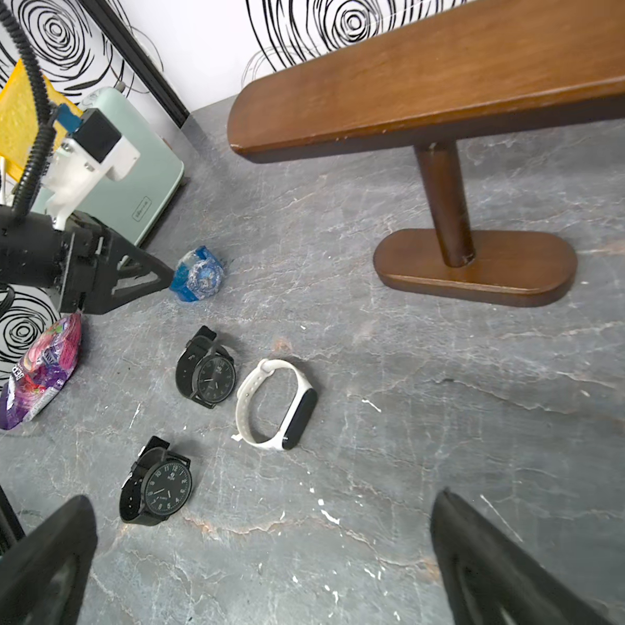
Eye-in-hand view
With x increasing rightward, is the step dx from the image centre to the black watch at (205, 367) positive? no
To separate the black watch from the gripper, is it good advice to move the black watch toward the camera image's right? no
